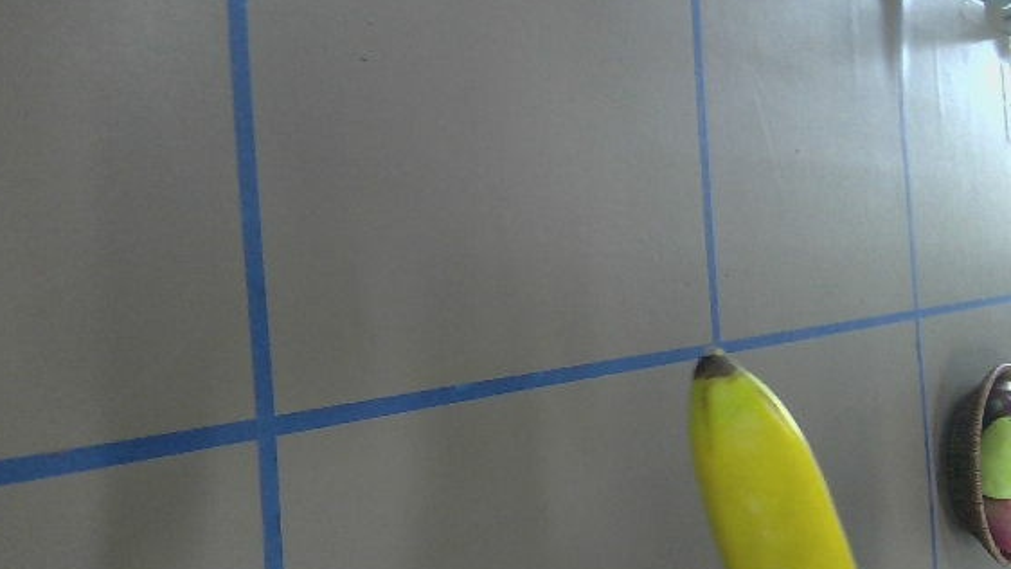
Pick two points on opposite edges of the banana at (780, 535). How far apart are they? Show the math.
Real span ≈ 3.8 cm
Edges: (719, 550), (838, 522)
Span in the image = √((838 − 719)² + (550 − 522)²) = 122 px
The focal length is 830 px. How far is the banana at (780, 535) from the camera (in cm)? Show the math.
Depth = focal length × real span / span in the image = 830 × 3.8 / 122 = 25.9 cm
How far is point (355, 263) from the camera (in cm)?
43.6
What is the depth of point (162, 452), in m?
0.365
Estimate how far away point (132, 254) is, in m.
0.360
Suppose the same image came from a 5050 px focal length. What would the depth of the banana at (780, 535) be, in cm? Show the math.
Depth = focal length × real span / span in the image = 5050 × 3.8 / 122 = 157.3 cm
